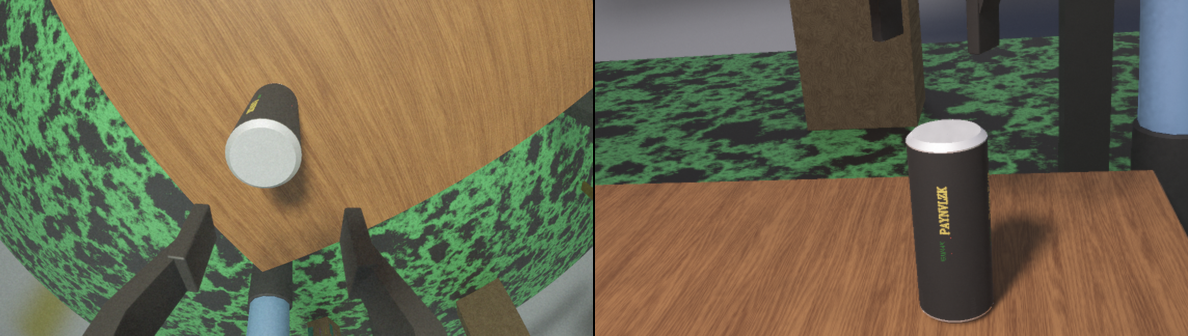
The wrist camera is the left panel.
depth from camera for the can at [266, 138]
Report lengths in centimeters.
16.5 cm.
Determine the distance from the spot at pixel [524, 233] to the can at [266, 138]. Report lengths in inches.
105.8 in.
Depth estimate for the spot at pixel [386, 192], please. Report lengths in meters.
0.351 m.
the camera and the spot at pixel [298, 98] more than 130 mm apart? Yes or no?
Yes.
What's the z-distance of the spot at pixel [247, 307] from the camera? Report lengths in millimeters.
1965 mm.
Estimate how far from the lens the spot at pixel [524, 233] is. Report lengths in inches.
66.0 in.
